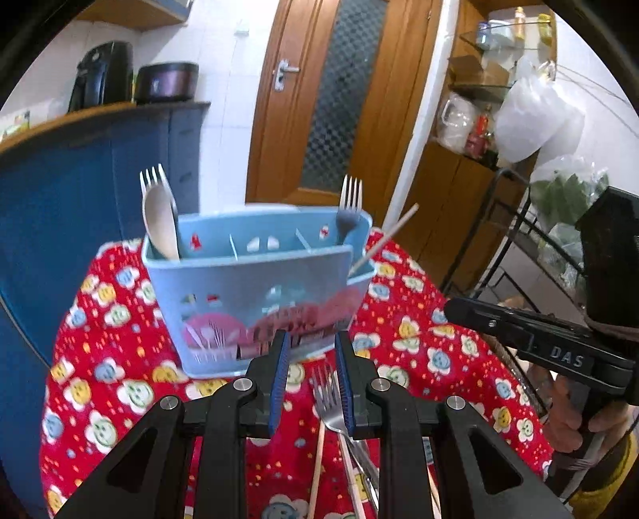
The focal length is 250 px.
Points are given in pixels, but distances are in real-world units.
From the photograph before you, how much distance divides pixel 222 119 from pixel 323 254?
1.320 meters

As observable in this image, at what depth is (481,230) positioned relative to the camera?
706 millimetres

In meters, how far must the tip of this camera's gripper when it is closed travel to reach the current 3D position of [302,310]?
0.067

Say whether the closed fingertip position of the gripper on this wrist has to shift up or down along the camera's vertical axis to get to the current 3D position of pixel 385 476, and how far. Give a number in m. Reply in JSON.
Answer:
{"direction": "down", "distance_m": 0.016}

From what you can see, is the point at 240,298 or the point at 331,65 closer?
the point at 240,298

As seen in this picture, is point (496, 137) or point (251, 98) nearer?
point (496, 137)

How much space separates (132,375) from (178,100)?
44.76 inches

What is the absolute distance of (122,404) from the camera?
0.150m

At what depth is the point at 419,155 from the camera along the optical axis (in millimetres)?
1212

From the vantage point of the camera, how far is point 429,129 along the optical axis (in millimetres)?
1094

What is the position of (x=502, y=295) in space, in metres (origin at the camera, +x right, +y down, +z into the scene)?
(0.525, 0.060, 0.544)

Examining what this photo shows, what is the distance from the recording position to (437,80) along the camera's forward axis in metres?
0.933

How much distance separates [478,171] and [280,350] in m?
1.023

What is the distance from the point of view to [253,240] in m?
0.213

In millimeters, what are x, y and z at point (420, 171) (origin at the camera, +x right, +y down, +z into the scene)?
(570, -549, 1165)

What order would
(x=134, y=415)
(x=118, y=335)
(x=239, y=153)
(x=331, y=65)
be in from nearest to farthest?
(x=134, y=415) → (x=118, y=335) → (x=331, y=65) → (x=239, y=153)

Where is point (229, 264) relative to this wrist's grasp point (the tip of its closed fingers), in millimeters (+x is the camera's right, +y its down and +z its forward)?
(-51, -40, 12)

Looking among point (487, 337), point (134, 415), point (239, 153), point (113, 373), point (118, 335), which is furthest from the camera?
point (239, 153)

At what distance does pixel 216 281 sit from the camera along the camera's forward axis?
0.481 ft

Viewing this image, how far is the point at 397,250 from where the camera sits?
47.5cm

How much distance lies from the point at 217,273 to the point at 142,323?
183 millimetres

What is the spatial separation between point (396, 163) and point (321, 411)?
1419mm

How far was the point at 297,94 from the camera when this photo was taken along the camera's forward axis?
3.345 ft

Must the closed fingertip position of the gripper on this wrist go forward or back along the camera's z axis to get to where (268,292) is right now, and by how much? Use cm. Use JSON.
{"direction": "forward", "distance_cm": 3.9}

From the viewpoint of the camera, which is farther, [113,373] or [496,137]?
[496,137]

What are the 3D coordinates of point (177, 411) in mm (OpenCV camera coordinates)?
(-44, 44, 61)

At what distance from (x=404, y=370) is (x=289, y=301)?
0.159m
